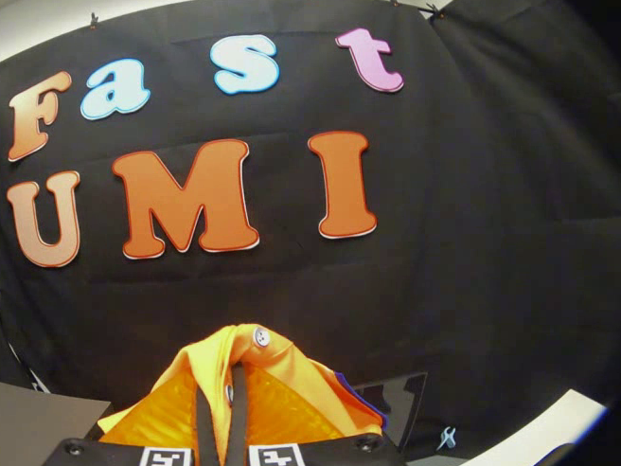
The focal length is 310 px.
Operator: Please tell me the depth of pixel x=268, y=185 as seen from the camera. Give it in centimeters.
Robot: It's roughly 82.4 cm from the lens.
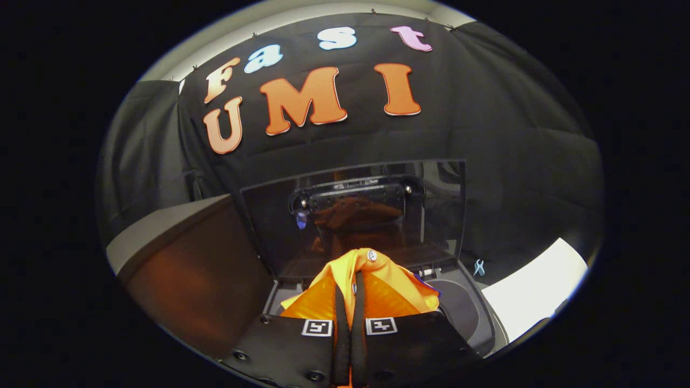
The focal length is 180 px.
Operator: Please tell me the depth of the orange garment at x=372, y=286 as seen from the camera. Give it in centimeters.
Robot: It's roughly 10.8 cm from the lens.
